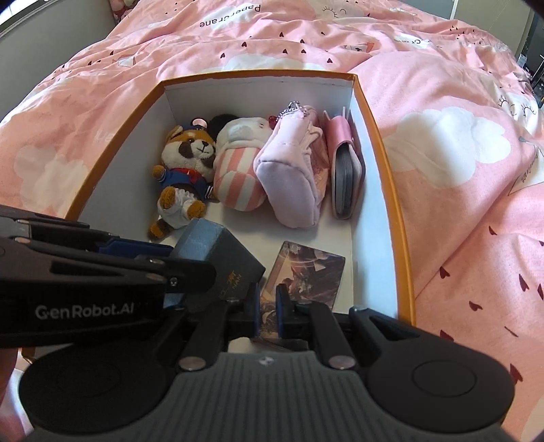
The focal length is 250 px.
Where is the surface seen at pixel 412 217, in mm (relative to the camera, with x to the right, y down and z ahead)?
(131, -12, 206)

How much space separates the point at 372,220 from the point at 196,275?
126 millimetres

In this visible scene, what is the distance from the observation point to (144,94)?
1.136 feet

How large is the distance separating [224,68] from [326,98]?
22.5 cm

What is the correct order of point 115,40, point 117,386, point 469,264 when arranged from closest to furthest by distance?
point 117,386 < point 469,264 < point 115,40

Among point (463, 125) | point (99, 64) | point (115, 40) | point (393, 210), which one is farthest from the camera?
point (115, 40)

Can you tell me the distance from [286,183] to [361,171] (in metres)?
0.068

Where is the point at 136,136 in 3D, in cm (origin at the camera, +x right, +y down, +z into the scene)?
(-12.6, -9.1, 21.2)

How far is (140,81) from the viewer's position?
359 millimetres

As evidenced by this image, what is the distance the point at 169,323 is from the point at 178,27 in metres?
0.763

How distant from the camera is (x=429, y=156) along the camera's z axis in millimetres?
209

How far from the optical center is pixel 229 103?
258mm

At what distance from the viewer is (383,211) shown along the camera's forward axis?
0.148 metres

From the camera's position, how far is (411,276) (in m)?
0.103

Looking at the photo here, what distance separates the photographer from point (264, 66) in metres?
0.359

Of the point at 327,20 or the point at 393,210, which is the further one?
the point at 327,20

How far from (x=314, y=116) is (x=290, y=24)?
1.383 feet

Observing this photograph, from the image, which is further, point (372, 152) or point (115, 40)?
point (115, 40)

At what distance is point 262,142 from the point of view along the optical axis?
23.4 centimetres

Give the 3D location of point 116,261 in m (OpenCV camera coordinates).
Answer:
(-0.055, 0.011, 0.081)

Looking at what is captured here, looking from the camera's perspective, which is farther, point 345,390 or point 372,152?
point 372,152

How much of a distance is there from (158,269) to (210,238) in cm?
5.9

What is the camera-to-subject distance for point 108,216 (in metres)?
0.185
